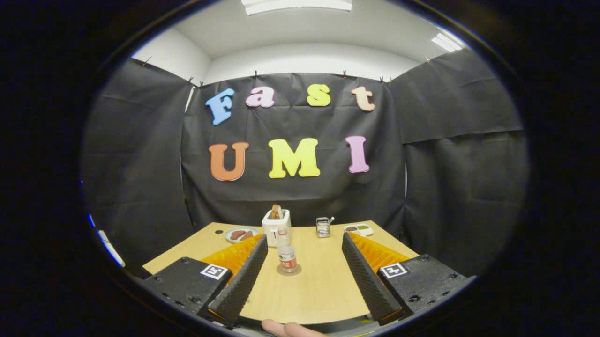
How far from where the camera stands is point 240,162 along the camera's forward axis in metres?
1.00

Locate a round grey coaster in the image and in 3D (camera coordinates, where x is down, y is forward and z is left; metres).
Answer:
(297, 269), at (0.394, 0.450, 0.024)

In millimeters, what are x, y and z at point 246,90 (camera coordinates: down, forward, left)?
(-803, 1034, 486)

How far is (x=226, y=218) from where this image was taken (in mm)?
977

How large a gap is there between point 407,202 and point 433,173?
0.37 meters

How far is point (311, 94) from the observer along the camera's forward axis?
1071 millimetres

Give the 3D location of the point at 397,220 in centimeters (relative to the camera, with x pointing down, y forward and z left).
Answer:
(45.2, 107.7, -78.5)

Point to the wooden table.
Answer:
(318, 285)

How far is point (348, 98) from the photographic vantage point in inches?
42.76

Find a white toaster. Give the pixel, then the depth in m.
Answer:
(276, 224), 0.631 m

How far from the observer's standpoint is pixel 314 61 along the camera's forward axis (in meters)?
1.11

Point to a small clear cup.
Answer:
[322, 227]

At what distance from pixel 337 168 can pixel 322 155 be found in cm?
14.8

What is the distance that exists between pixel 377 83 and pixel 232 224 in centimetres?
187.7

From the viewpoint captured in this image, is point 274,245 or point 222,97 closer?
point 274,245

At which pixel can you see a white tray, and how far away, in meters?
[359, 229], 0.777 meters

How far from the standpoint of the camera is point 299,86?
105.4 centimetres

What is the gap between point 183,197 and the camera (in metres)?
0.94

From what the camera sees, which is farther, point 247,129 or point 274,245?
point 247,129

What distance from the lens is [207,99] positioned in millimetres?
1007

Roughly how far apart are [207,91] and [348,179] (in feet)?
4.95

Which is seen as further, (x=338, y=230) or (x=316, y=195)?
(x=316, y=195)
